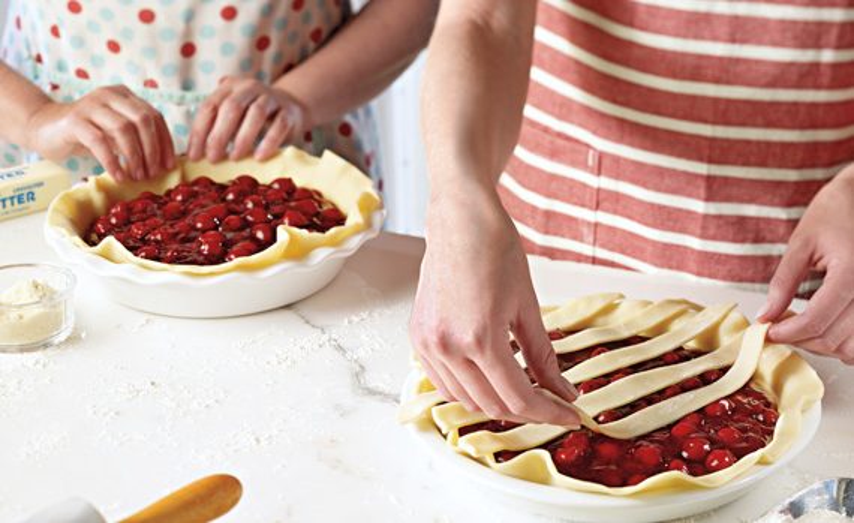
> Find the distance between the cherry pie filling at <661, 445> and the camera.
3.8 feet
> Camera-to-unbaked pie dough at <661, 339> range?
4.2 feet
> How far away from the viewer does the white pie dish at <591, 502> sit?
3.6 feet
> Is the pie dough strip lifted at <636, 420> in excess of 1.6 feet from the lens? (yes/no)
yes
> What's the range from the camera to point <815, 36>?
4.7 feet
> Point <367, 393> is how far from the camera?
4.2 feet
